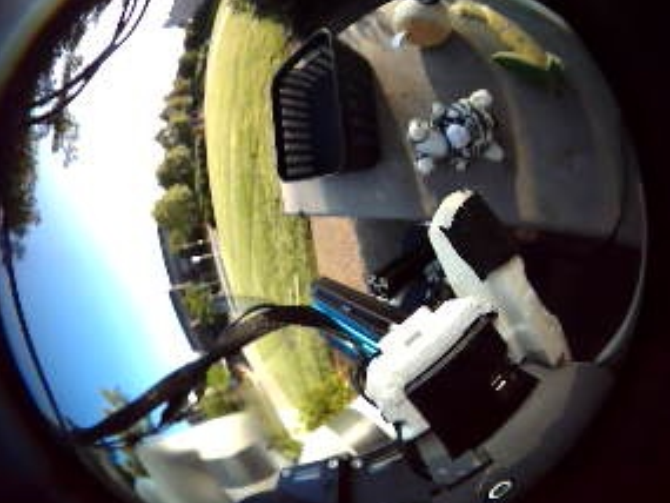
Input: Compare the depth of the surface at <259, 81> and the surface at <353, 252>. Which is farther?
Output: the surface at <259, 81>
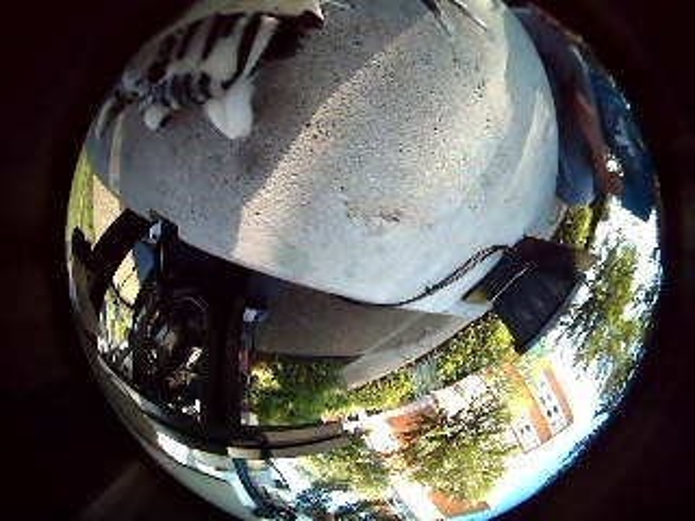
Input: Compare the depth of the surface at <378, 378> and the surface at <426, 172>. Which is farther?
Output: the surface at <378, 378>
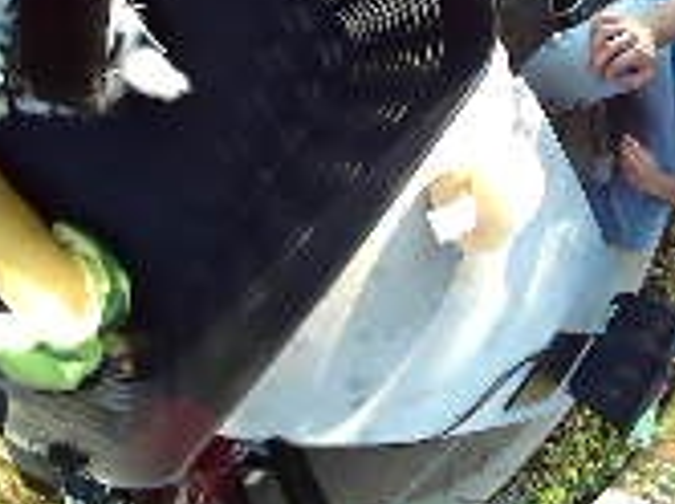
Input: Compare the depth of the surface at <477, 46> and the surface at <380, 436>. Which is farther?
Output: the surface at <380, 436>
